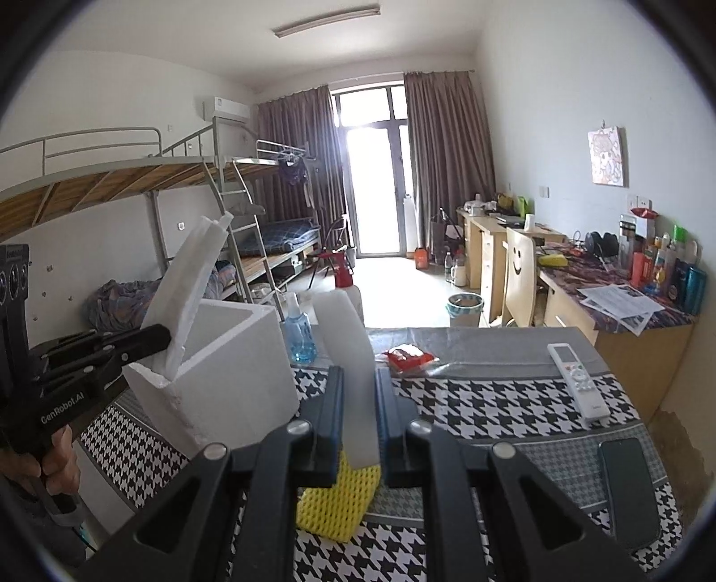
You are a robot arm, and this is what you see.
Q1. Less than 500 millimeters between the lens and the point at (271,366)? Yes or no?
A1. yes

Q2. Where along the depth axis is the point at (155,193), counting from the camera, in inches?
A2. Looks like 79.1 inches.

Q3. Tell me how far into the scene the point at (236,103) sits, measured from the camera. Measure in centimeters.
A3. Depth: 275.8 centimeters.

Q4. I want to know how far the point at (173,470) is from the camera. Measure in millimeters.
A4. 257 millimeters from the camera.

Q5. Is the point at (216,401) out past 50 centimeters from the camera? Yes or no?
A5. no

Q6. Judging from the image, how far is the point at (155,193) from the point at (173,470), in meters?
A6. Estimated: 2.824 meters.

